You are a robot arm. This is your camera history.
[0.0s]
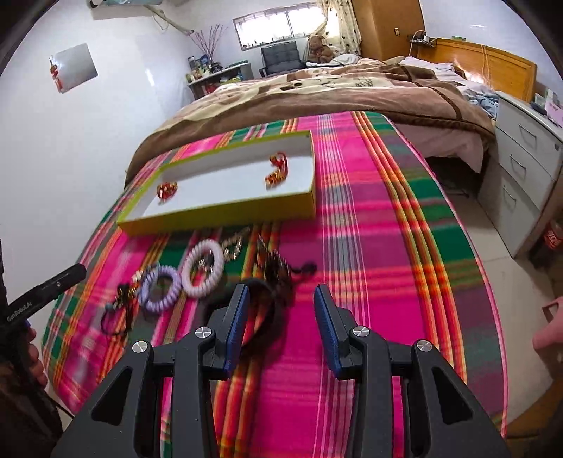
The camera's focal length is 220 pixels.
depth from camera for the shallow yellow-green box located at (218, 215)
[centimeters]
21.7 centimetres
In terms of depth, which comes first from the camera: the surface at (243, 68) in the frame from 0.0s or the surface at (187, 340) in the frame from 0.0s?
the surface at (187, 340) in the frame from 0.0s
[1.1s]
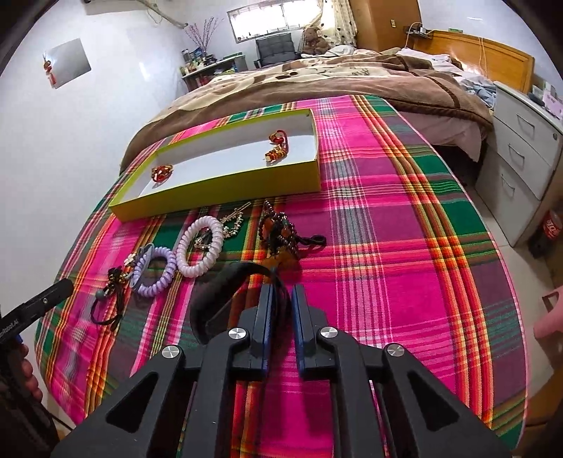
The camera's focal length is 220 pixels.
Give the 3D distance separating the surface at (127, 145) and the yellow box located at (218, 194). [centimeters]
183.4 centimetres
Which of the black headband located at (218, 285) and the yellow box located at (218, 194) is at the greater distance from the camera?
the yellow box
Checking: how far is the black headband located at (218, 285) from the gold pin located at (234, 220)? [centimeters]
8.1 centimetres
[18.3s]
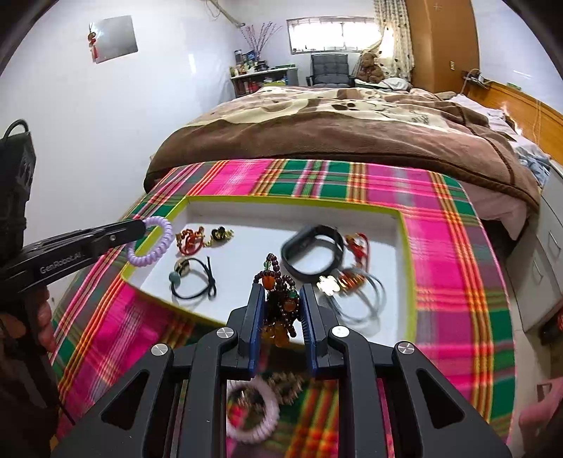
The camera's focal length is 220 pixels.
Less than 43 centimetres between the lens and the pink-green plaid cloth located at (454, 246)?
yes
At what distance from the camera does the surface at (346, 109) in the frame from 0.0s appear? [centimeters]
61.9 centimetres
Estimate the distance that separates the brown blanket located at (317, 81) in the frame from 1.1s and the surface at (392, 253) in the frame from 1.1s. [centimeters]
87.7 centimetres
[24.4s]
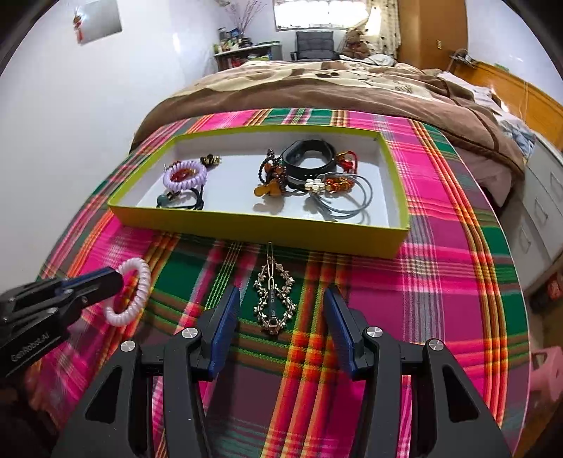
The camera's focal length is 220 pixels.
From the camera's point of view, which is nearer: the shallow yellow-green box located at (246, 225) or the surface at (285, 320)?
the surface at (285, 320)
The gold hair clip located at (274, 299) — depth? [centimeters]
13.5 centimetres
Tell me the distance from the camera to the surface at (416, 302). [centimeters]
12.0 centimetres
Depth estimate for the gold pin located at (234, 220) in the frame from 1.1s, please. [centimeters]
19.3 centimetres
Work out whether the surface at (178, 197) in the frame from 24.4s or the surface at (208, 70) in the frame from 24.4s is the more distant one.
the surface at (208, 70) in the frame from 24.4s
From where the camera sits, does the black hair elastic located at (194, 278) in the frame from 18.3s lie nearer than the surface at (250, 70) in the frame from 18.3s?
yes
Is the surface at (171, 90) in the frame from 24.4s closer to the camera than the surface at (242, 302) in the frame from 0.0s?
no
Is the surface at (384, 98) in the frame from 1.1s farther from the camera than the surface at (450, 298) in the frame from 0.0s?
yes
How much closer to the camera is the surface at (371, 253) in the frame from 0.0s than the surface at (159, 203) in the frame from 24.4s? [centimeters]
2.8 centimetres
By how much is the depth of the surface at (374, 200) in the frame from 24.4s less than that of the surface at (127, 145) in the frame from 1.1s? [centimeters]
118.4 centimetres
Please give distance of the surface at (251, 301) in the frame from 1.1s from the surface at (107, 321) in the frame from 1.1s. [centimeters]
14.8 centimetres
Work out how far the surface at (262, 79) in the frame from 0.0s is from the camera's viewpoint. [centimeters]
153.8 centimetres
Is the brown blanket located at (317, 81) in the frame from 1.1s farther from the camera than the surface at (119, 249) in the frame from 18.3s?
yes
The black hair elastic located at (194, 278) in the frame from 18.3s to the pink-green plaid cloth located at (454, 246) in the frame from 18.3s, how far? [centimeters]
30.1 centimetres
